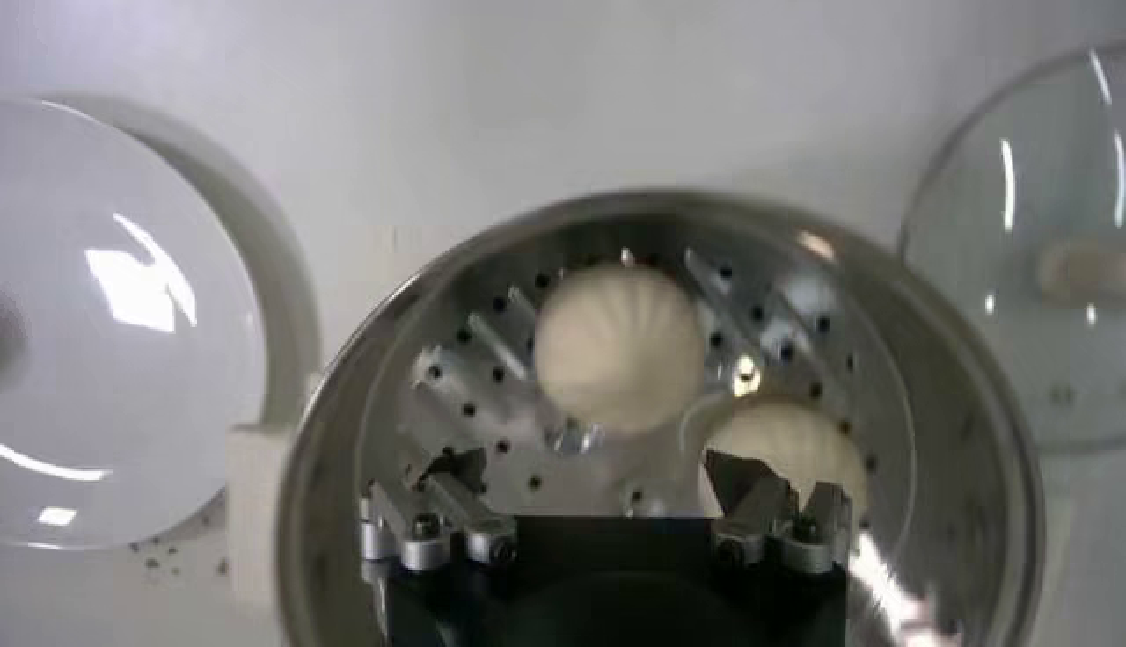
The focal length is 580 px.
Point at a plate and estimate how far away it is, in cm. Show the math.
Pixel: (104, 387)
Endpoints: (132, 139), (132, 540)
Span in the image = 540 - 139 = 401 px
Actual span ≈ 29.4 cm
Depth = focal length * actual span / span in the image = 580 * 29.4 / 401 = 42.5 cm
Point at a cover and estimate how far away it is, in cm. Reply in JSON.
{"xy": [1037, 264], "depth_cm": 40.5}
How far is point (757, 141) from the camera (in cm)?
39.7
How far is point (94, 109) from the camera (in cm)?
38.8
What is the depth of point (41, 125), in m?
0.377
